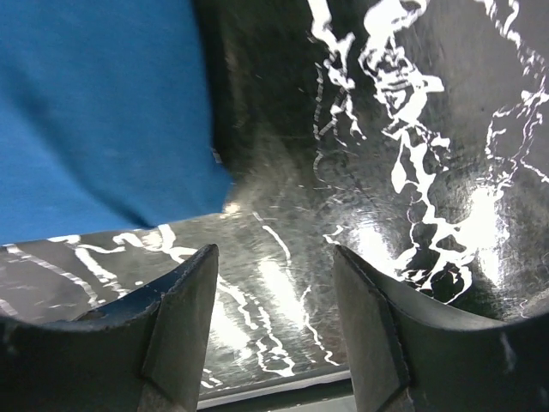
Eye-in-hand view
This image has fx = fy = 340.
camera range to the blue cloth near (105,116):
0.12m
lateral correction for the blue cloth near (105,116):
left
